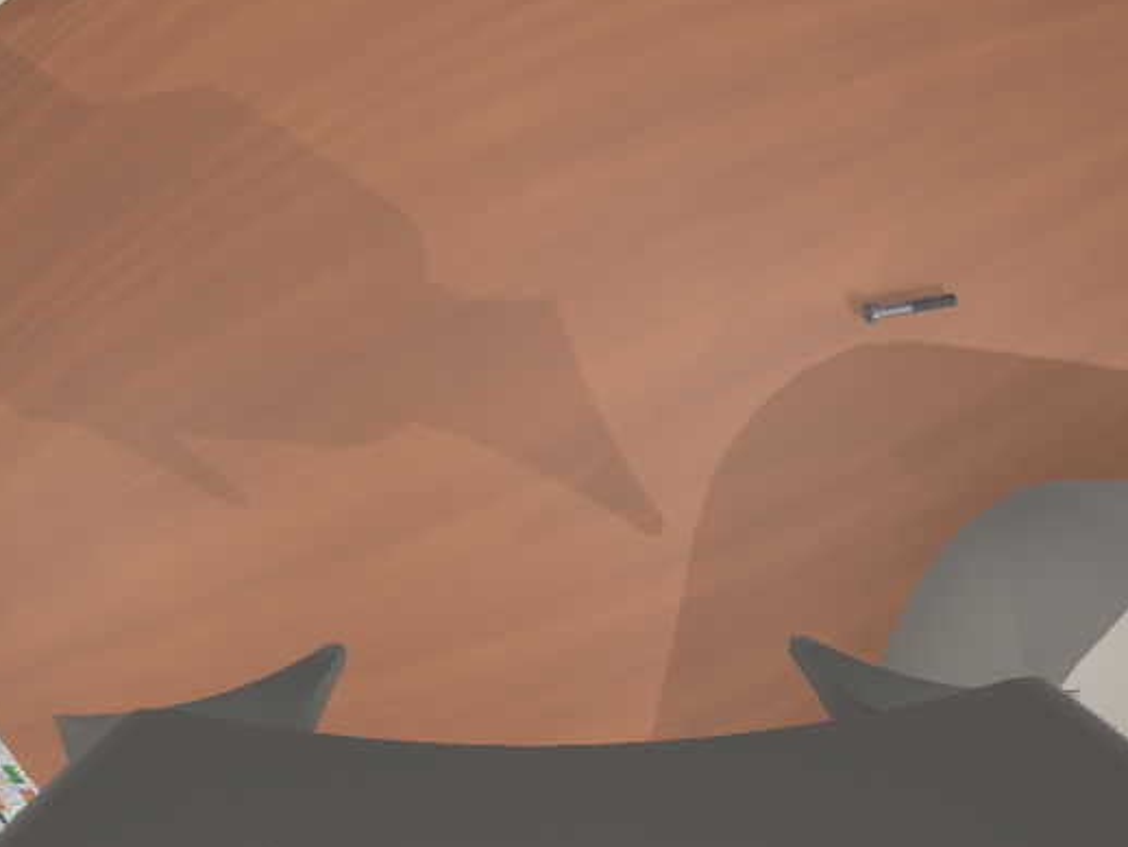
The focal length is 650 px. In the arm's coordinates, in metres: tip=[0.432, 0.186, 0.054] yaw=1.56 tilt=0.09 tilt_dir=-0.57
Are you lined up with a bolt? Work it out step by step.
Bolt: at (906, 308)
Where the gripper would land: (571, 590)
Error right in the image ≈ 0.074 m
Error up in the image ≈ 0.067 m
Image right, in the arm's axes = (cos(yaw), sin(yaw)) = (cos(1.56), sin(1.56)) = (0.011, 1.000)
Image up, in the arm's axes = (-sin(yaw), cos(yaw)) = (-1.000, 0.011)
Move = error right × image right + error up × image up = 0.074 × (0.011, 1.000) + 0.067 × (-1.000, 0.011) = (-0.066, 0.075) m
Target = tip + move = (0.432, 0.186) + (-0.066, 0.075) = (0.366, 0.261) m
Distance to move = √((-0.066)² + 0.075²) = 0.100 m
Lined up (within 0.02 m)? 0.100 ≥ 0.02, so no
